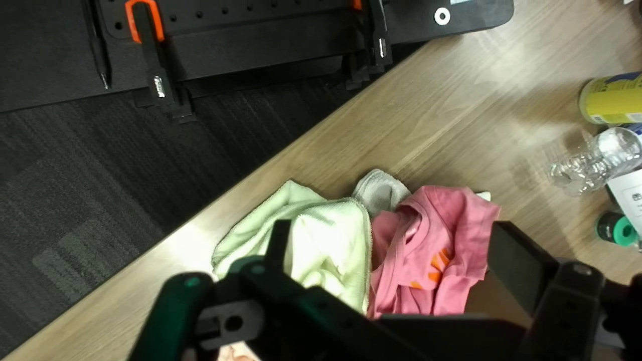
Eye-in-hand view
Depth estimate for pixel (145, 189), please. Answer in millimeters. A rough figure will do. Answer: about 1108 millimetres
Please estimate how far pixel (347, 136) lies from pixel (603, 20). Answer in millimeters. A rough figure will do. Answer: about 420 millimetres
Need depth of pixel (603, 20) from the camera. Answer in millimeters. A rough figure will do. Answer: about 538 millimetres
please estimate depth for pixel (271, 287)
Answer in millimeters. A rough figure will do. Answer: about 106 millimetres
